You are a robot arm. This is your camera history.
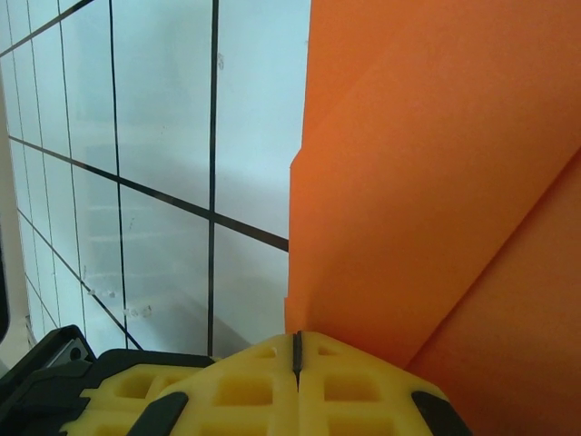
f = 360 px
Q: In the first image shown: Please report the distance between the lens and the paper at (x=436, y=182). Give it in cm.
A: about 6.5 centimetres
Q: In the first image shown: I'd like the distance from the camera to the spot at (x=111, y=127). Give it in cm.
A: about 20.5 centimetres
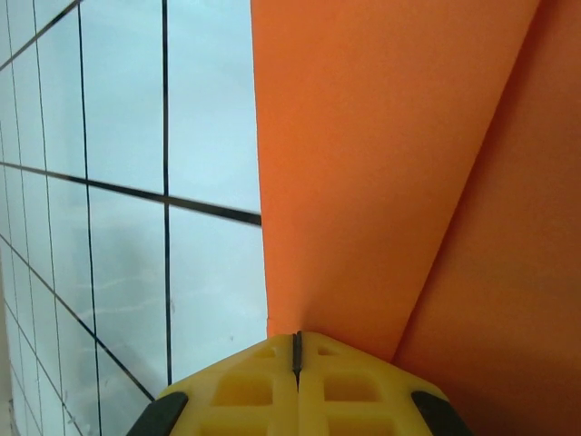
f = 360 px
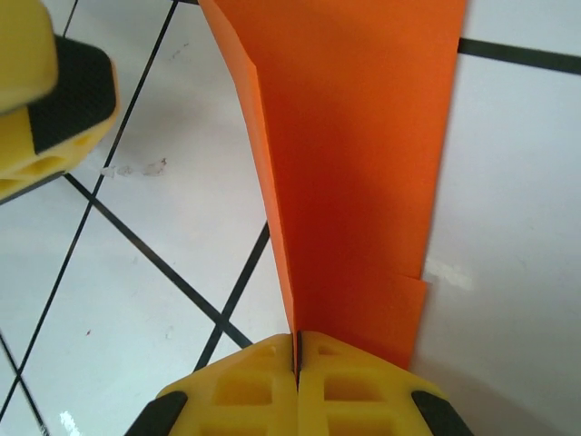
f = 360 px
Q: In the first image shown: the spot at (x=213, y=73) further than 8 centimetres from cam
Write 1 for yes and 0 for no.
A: 1
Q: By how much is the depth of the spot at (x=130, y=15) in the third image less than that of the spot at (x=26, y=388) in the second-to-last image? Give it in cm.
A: 27.2 centimetres
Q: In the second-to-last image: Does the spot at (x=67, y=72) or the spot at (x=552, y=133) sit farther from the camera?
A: the spot at (x=67, y=72)
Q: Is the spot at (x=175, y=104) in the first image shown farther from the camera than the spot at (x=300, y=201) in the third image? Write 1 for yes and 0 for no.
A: 1
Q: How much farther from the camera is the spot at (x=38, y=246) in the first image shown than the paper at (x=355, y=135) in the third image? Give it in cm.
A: 32.7 centimetres
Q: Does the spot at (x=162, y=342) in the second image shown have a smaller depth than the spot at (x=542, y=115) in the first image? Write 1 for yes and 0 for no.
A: 0
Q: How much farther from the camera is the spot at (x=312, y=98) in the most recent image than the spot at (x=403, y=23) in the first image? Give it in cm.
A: 4.3 centimetres
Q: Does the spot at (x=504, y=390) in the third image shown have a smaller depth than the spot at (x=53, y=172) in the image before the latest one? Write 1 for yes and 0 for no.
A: 1
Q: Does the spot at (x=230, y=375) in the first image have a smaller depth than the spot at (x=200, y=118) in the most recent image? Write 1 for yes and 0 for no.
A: 1
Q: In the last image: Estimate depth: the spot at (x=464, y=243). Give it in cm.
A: about 8.2 centimetres
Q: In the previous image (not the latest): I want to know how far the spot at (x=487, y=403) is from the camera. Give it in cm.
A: about 6.4 centimetres
